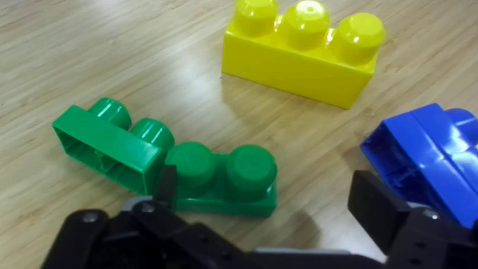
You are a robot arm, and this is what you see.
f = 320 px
How wide is the yellow block seen at column 297, row 66 from the gripper's point of view (centimetres)? Answer in JSON.
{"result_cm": 6.0}
Need the closer of the blue brick seen at column 435, row 160 and the yellow block seen at column 297, row 66 to the camera. Answer in JSON.
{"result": "blue brick"}
What's the distance between the yellow block seen at column 297, row 66 and the upright green block seen at column 230, row 202 (centimetres)? Answer in JSON.
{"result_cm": 9.9}
Actual length of the yellow block seen at column 297, row 66, please. (in centimetres) Answer in JSON.
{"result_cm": 9.3}
